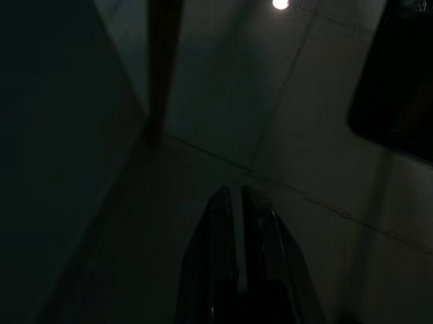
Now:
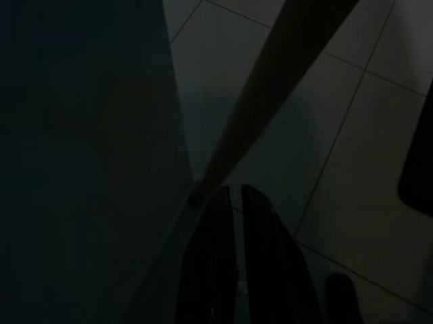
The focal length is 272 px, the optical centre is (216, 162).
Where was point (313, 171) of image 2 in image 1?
[264, 108]
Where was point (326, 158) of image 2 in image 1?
[277, 96]
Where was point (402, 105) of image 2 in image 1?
[351, 43]
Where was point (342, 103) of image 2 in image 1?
[291, 45]
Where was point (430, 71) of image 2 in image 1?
[378, 9]
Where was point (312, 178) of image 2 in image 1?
[264, 114]
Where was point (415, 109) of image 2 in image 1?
[363, 46]
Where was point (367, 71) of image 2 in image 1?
[316, 13]
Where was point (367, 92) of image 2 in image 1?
[316, 33]
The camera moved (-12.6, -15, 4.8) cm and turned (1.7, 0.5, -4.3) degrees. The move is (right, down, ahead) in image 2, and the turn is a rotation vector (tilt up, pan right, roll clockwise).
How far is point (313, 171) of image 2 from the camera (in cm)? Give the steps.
Match in image 1: (264, 108)
Lens distortion: small
With the camera's turn undone = (264, 108) rotated by (-1.7, -0.5, 4.3) degrees = (265, 120)
Shift in y = 120 - 171 = -51 px
Pixels from centre = 120 - 162 = -42 px
Depth = (focal length * move down - pixels from centre * move ahead) / shift = (272 * (-15) - (-42) * 4.8) / (-51) = (-4080 - (-201.6)) / (-51) = -3878.4 / (-51) = 76.0 cm
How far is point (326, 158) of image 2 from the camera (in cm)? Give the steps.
Match in image 1: (277, 96)
Lens distortion: small
With the camera's turn undone = (277, 96) rotated by (-1.7, -0.5, 4.3) degrees = (279, 109)
Shift in y = 109 - 158 = -49 px
Pixels from centre = 109 - 162 = -53 px
Depth = (focal length * move down - pixels from centre * move ahead) / shift = (272 * (-15) - (-53) * 4.8) / (-49) = (-4080 - (-254.4)) / (-49) = -3825.6 / (-49) = 78.1 cm
